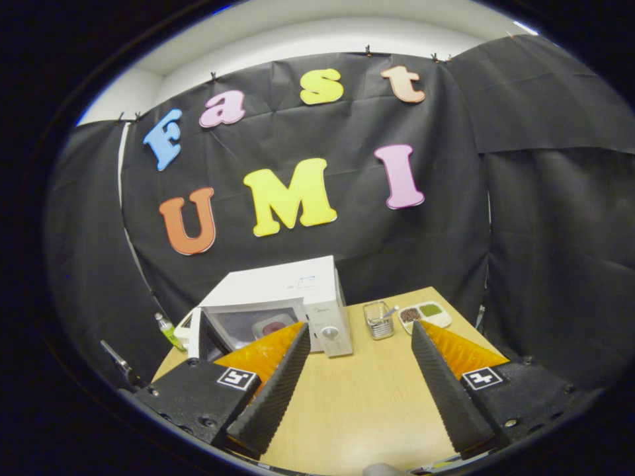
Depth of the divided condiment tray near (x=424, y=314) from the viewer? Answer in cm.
62.5 cm

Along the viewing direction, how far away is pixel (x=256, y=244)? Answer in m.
0.908 m

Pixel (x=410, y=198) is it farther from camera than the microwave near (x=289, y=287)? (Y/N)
Y

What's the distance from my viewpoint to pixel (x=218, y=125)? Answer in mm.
774 mm

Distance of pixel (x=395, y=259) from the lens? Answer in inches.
34.8 in

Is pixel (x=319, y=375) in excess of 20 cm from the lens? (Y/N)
Y

